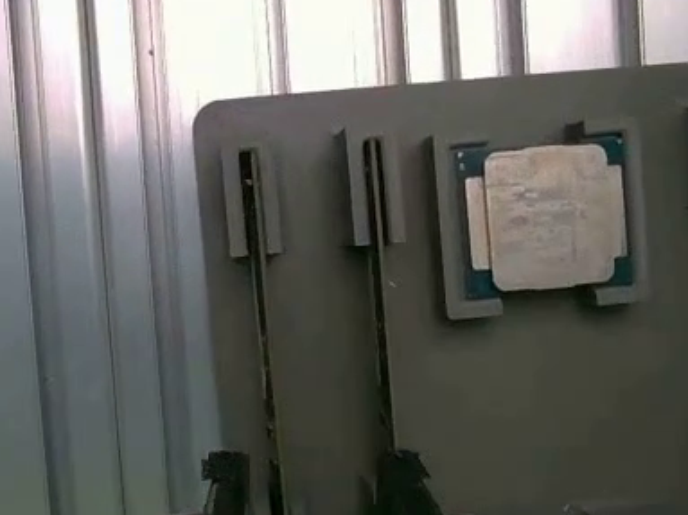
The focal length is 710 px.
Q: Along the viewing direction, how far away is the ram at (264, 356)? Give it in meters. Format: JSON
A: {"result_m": 0.221}
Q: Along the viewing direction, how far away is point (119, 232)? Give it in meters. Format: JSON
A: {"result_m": 0.226}
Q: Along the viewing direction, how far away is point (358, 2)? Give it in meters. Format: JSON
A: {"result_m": 0.234}
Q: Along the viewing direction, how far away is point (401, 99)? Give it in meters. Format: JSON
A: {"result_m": 0.230}
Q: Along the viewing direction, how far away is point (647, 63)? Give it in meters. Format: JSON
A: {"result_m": 0.245}
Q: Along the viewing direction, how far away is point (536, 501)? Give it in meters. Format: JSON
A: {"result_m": 0.239}
